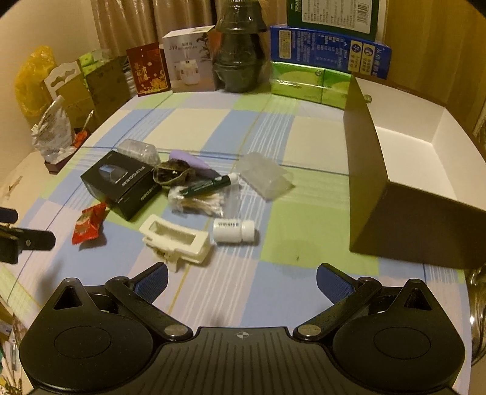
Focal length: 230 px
Which is smaller in the real world: the white bottle near x=227, y=231 or the blue box near x=307, y=47?
Answer:
The white bottle
which direction does the blue box near x=307, y=47 need to be dragged to reach the brown box near x=417, y=172, right or left?
Answer:
Right
which direction in depth does the blue box near x=307, y=47 travel to get to the red packet near x=87, y=228: farther from the camera or closer to it?
Answer:
Closer
With respect to the camera, is the white bottle near x=227, y=231 moved farther or closer when it's brought to the blue box near x=307, y=47?
Answer:
Farther
